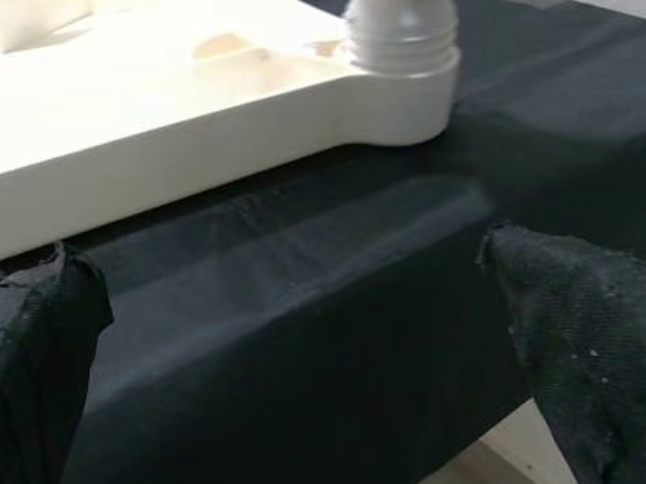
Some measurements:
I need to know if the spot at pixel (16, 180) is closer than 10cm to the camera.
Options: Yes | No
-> No
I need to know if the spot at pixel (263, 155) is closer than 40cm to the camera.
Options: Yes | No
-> Yes
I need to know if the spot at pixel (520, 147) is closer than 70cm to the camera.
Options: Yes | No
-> Yes
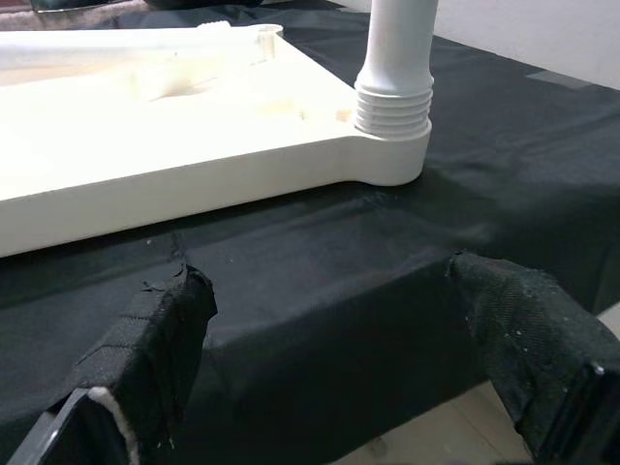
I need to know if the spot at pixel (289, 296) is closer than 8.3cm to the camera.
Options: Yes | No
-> No
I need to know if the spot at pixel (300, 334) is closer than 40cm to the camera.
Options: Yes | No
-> Yes
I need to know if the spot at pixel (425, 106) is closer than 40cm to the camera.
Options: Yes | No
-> Yes
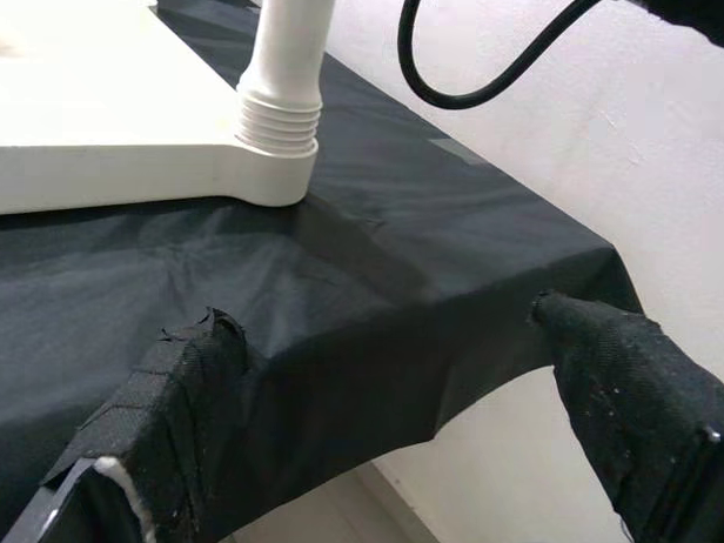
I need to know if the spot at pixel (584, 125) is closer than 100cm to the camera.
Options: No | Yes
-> Yes
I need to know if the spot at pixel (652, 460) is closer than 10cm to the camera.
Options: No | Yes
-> Yes
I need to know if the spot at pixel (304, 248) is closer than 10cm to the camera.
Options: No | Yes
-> No
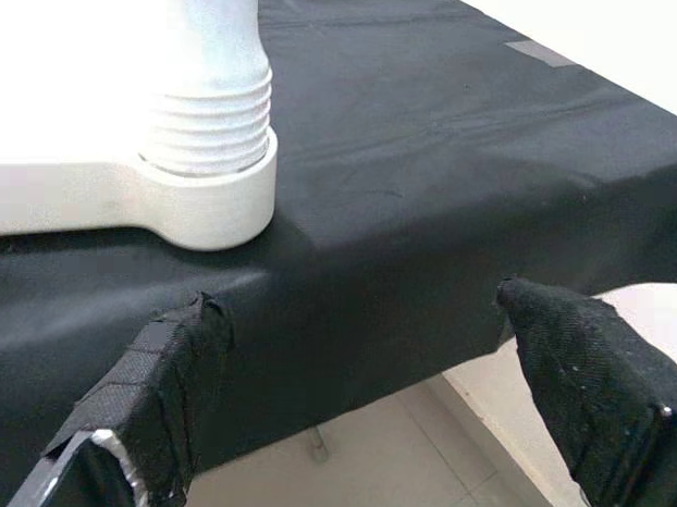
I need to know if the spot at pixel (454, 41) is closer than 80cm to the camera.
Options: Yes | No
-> Yes
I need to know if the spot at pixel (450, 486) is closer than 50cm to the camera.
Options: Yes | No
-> No
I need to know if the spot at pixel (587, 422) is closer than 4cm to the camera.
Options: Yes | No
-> No
